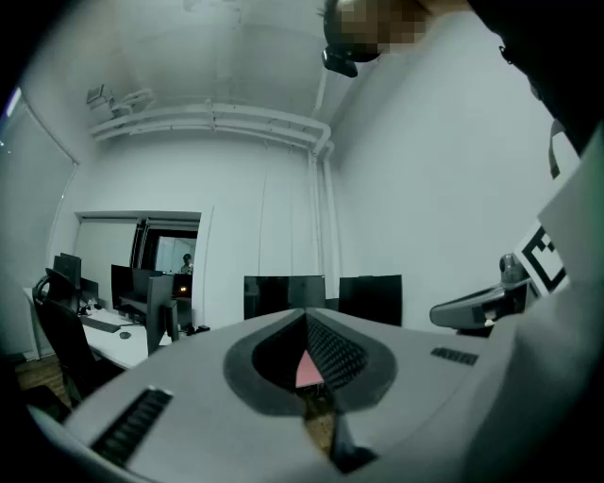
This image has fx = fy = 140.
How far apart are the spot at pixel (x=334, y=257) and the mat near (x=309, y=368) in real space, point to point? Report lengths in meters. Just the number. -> 1.02
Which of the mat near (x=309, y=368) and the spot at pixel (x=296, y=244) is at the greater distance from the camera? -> spot at pixel (x=296, y=244)
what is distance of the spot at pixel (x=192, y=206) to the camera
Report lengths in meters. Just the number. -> 1.15
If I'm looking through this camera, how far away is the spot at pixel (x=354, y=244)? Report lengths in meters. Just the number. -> 1.51
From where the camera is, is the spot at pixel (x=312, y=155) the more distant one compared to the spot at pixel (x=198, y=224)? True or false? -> True
